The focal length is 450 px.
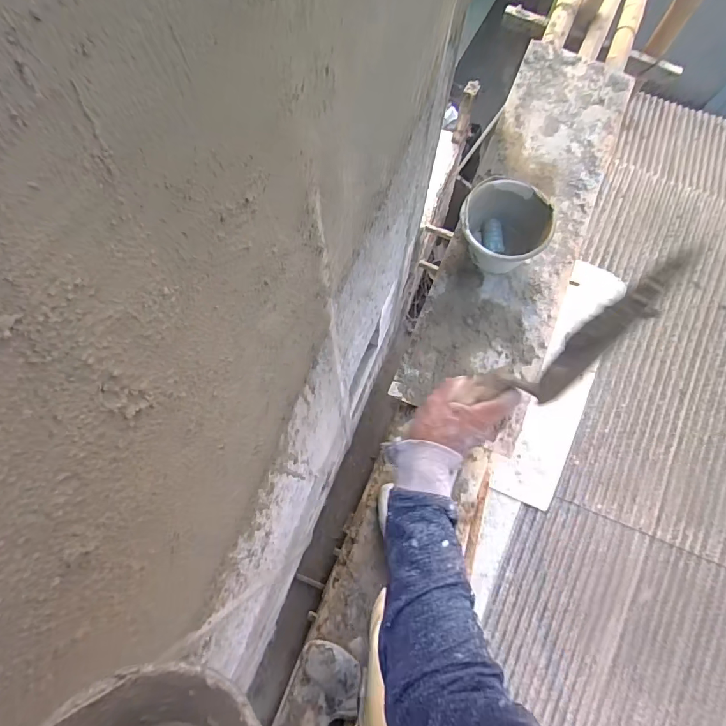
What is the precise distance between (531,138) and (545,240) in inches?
17.88

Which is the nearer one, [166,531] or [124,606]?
[124,606]

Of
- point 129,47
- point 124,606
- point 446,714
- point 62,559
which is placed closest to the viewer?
point 446,714

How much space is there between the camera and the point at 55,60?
320 millimetres

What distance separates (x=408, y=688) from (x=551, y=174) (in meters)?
1.491

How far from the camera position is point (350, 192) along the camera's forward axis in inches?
45.51

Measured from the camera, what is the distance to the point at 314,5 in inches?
25.01

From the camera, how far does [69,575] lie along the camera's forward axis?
572 mm

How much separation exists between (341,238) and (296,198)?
0.403 m

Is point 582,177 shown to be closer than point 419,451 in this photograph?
No

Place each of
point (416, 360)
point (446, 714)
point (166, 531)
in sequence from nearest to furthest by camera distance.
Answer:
1. point (446, 714)
2. point (166, 531)
3. point (416, 360)

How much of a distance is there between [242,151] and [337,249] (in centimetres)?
64.7

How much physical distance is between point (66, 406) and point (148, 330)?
12.8cm

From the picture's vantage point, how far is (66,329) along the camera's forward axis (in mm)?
422

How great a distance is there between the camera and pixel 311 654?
3.664 ft

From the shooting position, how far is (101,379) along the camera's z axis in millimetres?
497

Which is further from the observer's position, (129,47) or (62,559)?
(62,559)

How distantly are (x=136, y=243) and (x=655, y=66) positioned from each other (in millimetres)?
1897

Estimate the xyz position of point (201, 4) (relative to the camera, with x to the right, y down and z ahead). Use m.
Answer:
(-0.154, -0.341, 0.432)

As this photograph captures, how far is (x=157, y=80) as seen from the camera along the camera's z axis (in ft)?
1.375

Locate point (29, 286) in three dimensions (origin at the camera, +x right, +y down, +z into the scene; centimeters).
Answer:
(-26.8, -6.2, 36.5)

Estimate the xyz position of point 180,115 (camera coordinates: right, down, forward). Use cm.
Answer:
(-18.6, -25.3, 46.6)

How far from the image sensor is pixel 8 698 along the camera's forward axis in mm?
545
